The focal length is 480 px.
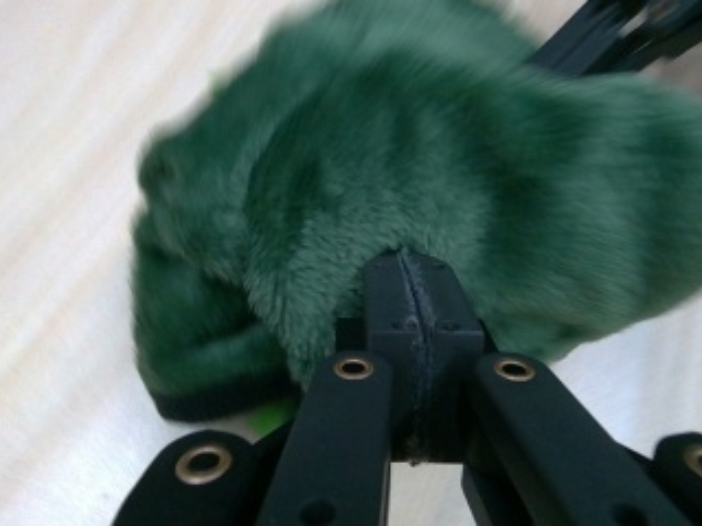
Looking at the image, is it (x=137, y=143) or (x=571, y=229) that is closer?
(x=571, y=229)

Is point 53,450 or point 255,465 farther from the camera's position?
point 53,450

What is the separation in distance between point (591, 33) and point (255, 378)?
0.122 m

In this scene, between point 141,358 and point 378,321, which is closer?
point 378,321

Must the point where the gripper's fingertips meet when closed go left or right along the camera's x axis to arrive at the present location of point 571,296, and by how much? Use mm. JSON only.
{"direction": "right", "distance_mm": 36}

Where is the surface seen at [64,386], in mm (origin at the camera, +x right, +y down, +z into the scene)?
(-86, 37, 145)

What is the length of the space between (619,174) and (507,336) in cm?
4.5

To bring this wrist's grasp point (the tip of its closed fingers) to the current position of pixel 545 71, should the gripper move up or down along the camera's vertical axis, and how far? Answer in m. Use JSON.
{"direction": "up", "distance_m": 0.061}

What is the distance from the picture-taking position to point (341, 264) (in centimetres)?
9.8

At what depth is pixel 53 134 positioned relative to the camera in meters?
0.188

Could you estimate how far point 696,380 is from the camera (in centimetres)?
14.8

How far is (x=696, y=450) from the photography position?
0.185 ft

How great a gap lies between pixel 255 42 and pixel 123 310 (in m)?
0.131

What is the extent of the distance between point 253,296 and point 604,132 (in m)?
0.085

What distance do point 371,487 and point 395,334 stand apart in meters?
0.031

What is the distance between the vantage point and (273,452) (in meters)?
0.063

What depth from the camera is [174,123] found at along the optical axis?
7.54 inches

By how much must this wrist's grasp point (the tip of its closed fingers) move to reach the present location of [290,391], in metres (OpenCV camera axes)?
(-0.028, 0.025, 0.009)

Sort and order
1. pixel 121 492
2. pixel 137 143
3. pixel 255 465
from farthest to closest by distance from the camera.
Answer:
pixel 137 143, pixel 121 492, pixel 255 465

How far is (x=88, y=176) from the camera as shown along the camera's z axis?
0.179 m

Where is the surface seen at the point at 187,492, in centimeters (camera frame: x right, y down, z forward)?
(-1.8, 2.6, 5.3)

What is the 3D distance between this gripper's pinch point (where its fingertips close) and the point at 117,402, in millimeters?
93

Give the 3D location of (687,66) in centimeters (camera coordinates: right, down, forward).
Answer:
(15.3, -9.0, 21.2)

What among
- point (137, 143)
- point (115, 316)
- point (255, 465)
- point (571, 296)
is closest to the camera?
point (255, 465)

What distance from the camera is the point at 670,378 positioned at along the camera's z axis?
14.9cm

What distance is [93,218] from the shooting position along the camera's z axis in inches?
6.74

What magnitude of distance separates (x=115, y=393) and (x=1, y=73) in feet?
0.504
